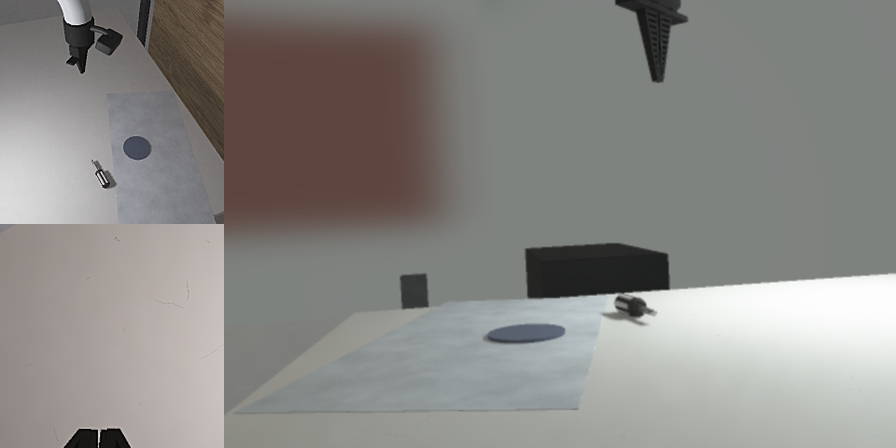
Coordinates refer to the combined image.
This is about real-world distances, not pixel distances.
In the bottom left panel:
I'd like to know the distance between pixel (78, 373) and pixel (15, 315).
about 3.4 inches

Distance, pixel (199, 382) to pixel (40, 393)?
about 6.6 inches

Estimate depth: pixel (139, 227).
about 14.7 inches

How far is pixel (78, 373) from me, looking through this camera?
about 16.8 inches

Say the depth of pixel (15, 315).
about 15.9 inches

How far into the scene is pixel (40, 393), counting from the camera?
about 17.1 inches

For this image, determine the depth of pixel (199, 382).
about 17.0 inches

